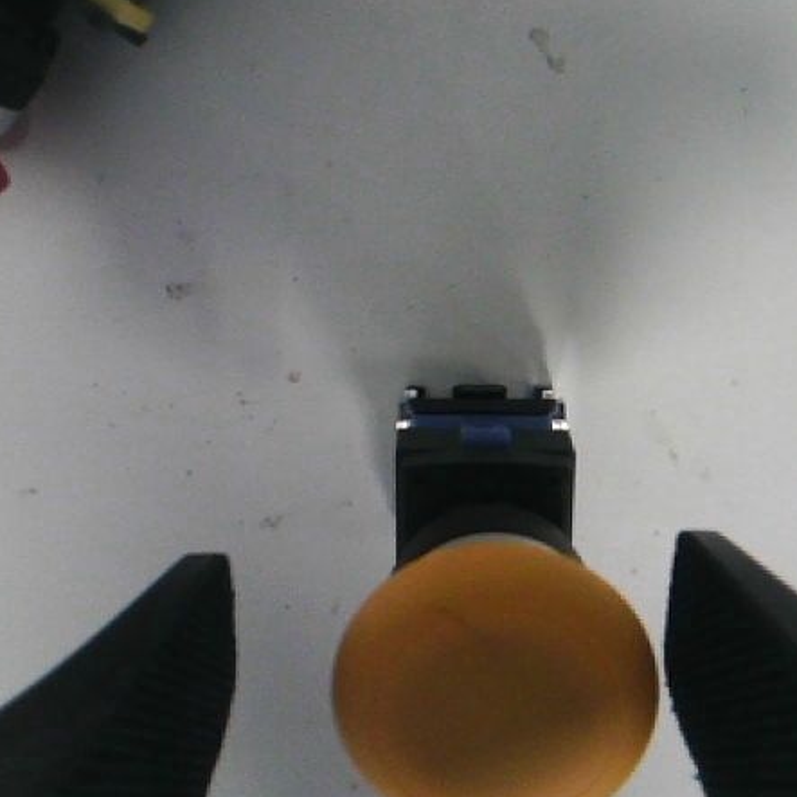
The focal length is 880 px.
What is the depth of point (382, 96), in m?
0.162
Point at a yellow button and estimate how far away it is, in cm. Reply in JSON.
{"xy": [497, 677], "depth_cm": 10.1}
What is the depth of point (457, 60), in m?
0.161
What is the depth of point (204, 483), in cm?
18.0
